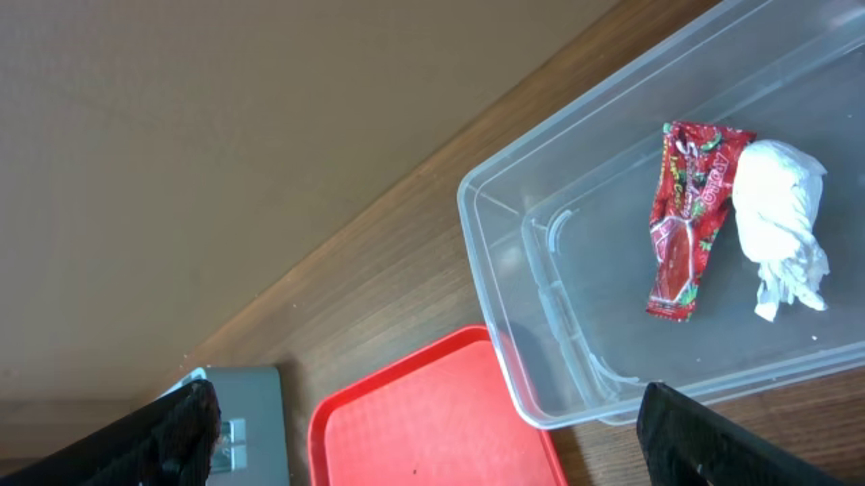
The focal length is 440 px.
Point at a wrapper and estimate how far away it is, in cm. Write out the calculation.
Position in the image: (689, 215)
Edge pixels: (682, 320), (710, 125)
Apparent span = sqrt((710 - 682)^2 + (320 - 125)^2) = 197 px
Physical span ≈ 13.4 cm
Depth = focal length * physical span / apparent span = 440 * 13.4 / 197 = 29.9 cm
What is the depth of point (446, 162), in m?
0.49
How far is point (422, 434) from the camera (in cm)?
42.6
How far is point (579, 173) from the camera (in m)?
0.36
